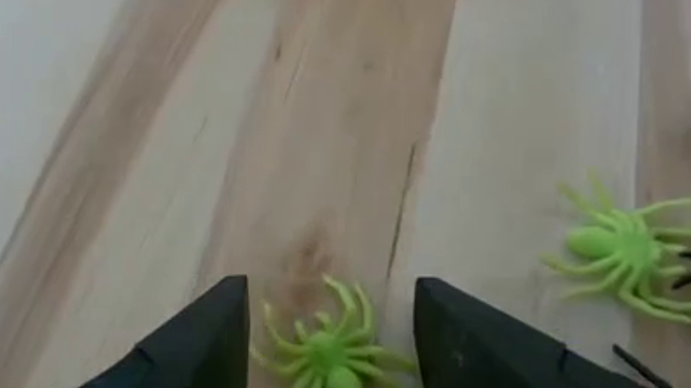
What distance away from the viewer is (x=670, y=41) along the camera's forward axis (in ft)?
0.46

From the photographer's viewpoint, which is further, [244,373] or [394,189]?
[394,189]

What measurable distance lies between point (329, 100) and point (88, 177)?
0.06 meters

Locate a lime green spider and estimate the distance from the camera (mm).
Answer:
(328, 373), 107 mm

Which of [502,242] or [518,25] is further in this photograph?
[518,25]

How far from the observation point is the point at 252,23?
0.14 meters

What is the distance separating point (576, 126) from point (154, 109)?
9.6cm

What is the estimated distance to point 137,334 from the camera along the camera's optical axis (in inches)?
4.33

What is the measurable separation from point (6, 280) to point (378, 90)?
3.69 inches

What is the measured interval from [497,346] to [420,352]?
1.05 inches

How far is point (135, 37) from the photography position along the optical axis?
0.465 feet

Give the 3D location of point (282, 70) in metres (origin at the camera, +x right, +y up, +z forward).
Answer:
(-0.016, 0.030, 0.137)

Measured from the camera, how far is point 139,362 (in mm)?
67

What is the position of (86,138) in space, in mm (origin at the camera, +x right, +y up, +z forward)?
(-62, 13, 129)

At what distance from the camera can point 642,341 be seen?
11.1 centimetres

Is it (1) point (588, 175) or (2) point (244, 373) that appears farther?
(1) point (588, 175)

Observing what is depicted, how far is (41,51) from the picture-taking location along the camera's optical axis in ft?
0.46

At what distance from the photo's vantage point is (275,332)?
0.11 m
